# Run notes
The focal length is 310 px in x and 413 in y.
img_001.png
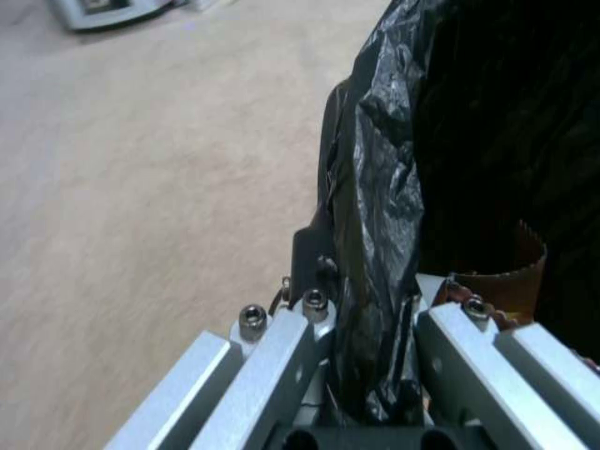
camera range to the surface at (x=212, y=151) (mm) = 726
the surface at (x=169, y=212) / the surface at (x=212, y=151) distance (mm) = 156
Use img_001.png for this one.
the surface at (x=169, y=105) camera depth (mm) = 860
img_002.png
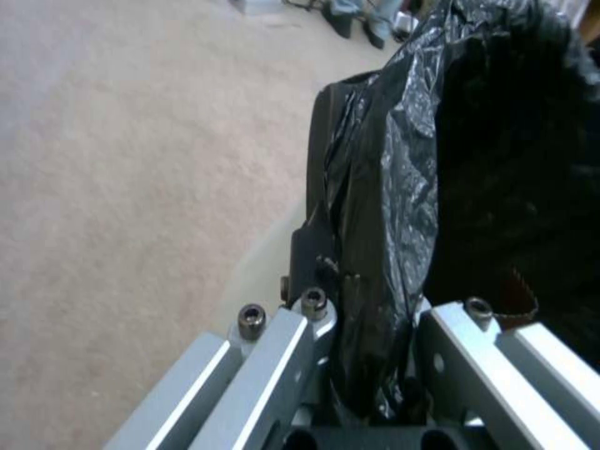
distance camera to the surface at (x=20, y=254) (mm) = 488
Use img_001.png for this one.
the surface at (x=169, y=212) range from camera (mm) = 635
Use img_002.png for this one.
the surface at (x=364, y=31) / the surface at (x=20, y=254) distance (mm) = 1810
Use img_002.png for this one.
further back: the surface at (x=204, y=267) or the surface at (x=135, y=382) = surface at (x=204, y=267)
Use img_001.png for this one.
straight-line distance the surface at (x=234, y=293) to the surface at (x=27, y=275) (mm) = 420
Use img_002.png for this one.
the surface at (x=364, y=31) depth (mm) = 1820
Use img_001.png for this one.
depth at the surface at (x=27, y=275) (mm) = 588
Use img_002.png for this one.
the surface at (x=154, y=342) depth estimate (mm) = 483
